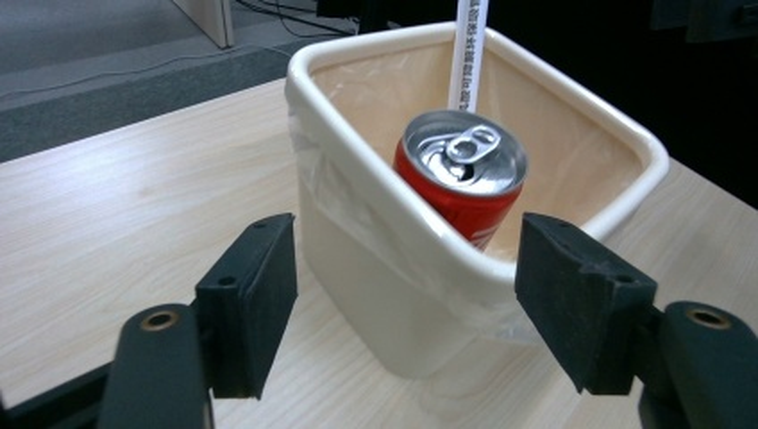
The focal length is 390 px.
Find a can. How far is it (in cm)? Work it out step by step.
Position in the image: (458, 161)
Edges: (404, 130), (511, 202)
Size in pixels = √((511 - 404)² + (202 - 130)²) = 129 px
Real size ≈ 5.3 cm
Distance from the camera = focal length × real size / size in pixels = 390 × 5.3 / 129 = 16.0 cm
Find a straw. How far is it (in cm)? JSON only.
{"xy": [463, 40], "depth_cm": 23.5}
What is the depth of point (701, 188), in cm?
43.9
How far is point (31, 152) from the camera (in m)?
1.120
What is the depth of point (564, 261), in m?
0.080
